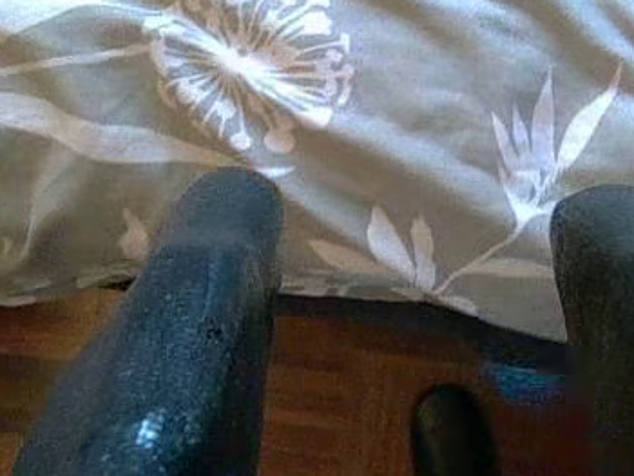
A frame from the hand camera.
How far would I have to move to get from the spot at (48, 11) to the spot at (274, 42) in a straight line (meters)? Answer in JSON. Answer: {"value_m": 0.095}
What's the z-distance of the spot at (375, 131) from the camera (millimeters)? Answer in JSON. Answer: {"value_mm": 287}
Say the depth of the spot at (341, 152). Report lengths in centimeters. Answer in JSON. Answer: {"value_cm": 29.0}
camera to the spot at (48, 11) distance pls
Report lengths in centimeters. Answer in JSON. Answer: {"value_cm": 30.2}
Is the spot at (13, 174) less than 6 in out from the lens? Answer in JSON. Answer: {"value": false}
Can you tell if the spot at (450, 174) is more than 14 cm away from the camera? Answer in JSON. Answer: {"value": true}
